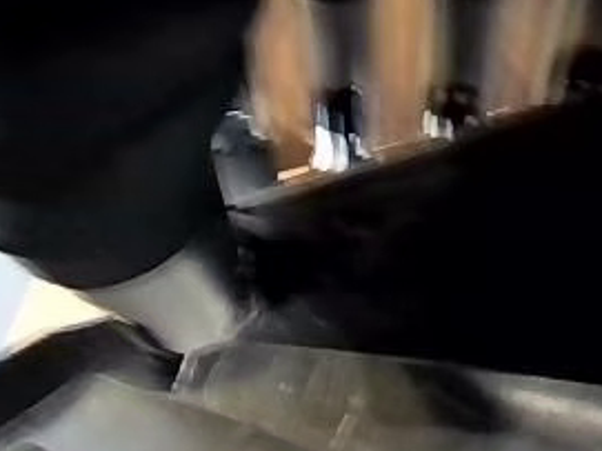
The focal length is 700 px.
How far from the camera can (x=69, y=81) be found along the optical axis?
0.215 ft

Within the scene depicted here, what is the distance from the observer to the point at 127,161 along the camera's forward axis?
79mm

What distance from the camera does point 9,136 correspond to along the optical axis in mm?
69

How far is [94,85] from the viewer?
0.219 ft

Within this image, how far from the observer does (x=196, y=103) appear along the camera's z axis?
0.253ft

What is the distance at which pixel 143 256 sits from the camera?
3.91 inches

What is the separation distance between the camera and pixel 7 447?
14.1cm
